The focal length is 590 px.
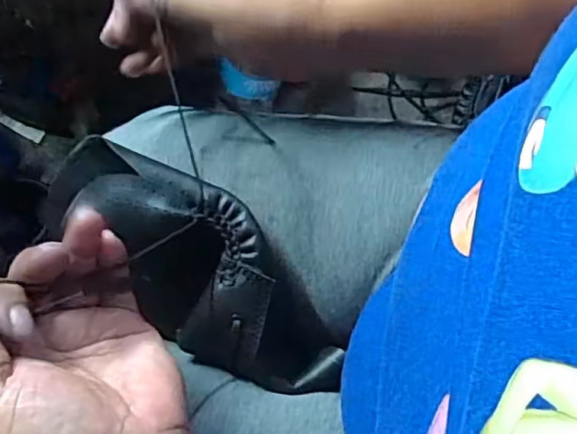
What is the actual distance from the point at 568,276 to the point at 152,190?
0.738ft

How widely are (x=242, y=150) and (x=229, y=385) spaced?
13.7cm

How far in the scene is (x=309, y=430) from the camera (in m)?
0.32

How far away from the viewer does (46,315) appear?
266mm

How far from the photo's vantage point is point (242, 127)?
368mm

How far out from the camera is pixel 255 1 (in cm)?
30.7

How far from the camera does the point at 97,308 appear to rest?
0.28m

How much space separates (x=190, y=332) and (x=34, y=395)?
0.405ft

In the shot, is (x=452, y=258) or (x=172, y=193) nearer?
(x=452, y=258)

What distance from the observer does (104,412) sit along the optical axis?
0.23m

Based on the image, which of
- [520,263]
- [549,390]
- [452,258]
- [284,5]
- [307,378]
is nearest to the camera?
[549,390]

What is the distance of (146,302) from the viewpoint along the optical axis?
0.36m

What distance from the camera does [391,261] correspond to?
340mm

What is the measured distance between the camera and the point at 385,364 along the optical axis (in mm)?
248

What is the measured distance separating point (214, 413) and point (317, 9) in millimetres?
223

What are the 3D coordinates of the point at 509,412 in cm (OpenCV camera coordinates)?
(5.7, 5.1, 15.3)

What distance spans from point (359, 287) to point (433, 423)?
0.14m

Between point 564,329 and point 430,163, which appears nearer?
point 564,329

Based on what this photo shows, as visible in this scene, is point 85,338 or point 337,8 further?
point 337,8

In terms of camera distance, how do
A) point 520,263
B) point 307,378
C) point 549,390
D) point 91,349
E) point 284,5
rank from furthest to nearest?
point 307,378
point 284,5
point 91,349
point 520,263
point 549,390

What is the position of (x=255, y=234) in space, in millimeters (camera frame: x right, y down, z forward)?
(-18, 9, 323)

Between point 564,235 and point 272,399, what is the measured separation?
0.22 metres

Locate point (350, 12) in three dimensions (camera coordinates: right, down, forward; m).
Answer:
(0.033, -0.109, 0.313)
